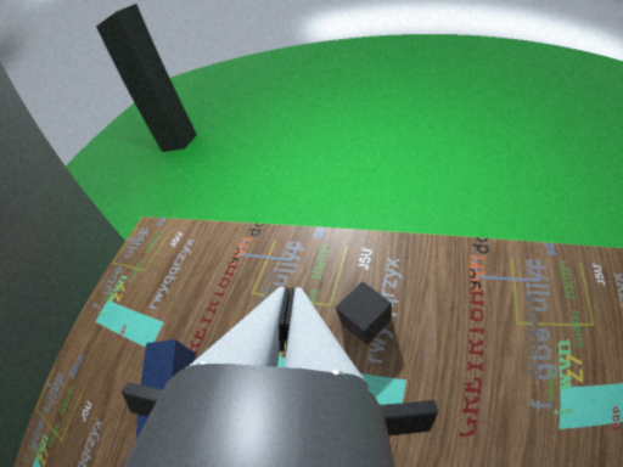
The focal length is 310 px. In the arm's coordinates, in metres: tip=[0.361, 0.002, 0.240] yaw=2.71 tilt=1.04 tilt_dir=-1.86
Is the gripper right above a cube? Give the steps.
Cube: at (364, 313)
Going straight down, the gripper lands at: (338, 379)
Gap right in the picture ≈ 0.030 m
Gap up in the picture ≈ 0.051 m
Picture right, in the arm's axes = (cos(yaw), sin(yaw)) = (cos(2.71), sin(2.71)) = (-0.908, 0.418)
Picture up, in the arm's axes = (-sin(yaw), cos(yaw)) = (-0.418, -0.908)
Move = gap right × picture right + gap up × picture up = 0.030 × (-0.908, 0.418) + 0.051 × (-0.418, -0.908) = (-0.049, -0.034) m
New position = tip + move = (0.361, 0.002) + (-0.049, -0.034) = (0.312, -0.032) m
Distance to move = √((-0.049)² + (-0.034)²) = 0.060 m
Lined up (within 0.02 m)? 0.060 ≥ 0.02, so no
